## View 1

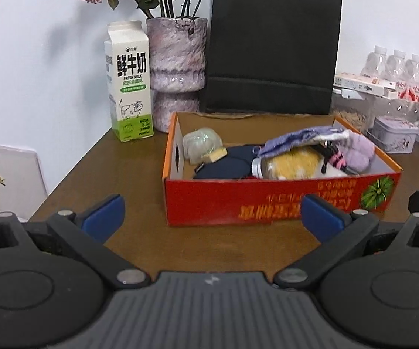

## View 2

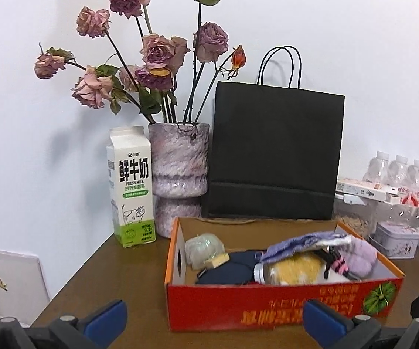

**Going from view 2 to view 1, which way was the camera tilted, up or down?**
down

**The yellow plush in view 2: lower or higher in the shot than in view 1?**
lower

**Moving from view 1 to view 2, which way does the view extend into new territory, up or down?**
up

